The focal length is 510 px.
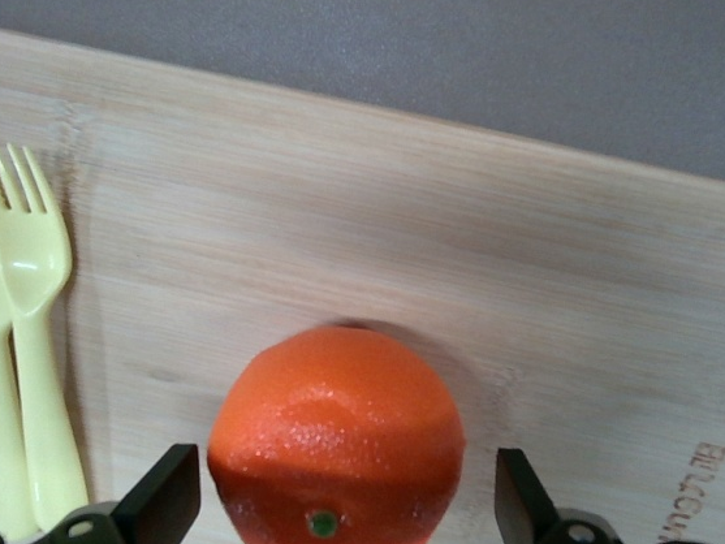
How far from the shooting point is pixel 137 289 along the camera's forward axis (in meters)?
0.180

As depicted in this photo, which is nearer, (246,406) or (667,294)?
(246,406)

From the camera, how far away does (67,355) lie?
19.1cm

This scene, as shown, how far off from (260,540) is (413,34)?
155mm

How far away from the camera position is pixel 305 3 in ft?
0.526

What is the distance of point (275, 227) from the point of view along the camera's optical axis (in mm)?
167

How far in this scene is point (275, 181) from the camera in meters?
0.163

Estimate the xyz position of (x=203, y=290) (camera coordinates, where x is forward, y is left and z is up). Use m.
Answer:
(0.177, 0.055, -0.007)

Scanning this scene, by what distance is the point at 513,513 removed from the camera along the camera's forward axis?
129mm

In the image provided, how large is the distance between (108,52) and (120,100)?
0.015m

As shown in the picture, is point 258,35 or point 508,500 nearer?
point 508,500

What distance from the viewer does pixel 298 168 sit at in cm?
16.1

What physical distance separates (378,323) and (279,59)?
0.092m

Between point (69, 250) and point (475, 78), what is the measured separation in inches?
5.82

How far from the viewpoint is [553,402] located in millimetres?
170

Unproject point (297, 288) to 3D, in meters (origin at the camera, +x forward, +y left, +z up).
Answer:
(0.172, 0.022, -0.006)

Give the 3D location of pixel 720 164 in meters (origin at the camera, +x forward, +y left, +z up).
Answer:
(0.156, -0.114, 0.034)

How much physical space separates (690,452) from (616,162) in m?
0.105

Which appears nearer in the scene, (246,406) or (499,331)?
(246,406)

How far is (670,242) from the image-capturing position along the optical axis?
0.499ft
